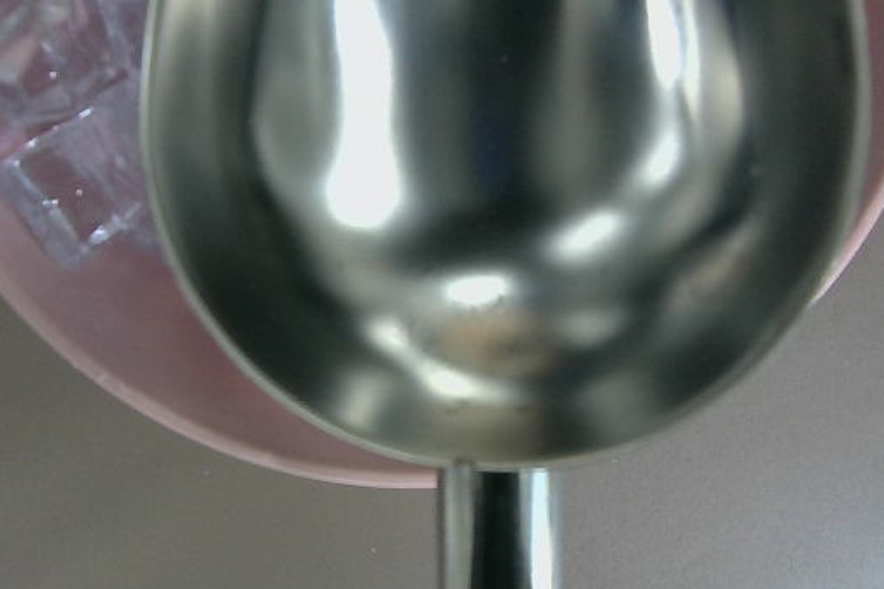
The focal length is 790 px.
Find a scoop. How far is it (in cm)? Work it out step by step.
Pixel: (507, 132)
Edge pixels: (178, 273), (823, 273)
Apparent size = 823 - 178 = 645 px
Actual size ~ 9.5 cm
Distance from the camera = focal length * actual size / apparent size = 790 * 9.5 / 645 = 11.6 cm
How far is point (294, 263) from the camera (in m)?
0.113
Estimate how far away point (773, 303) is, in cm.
11.8
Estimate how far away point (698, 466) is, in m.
0.280
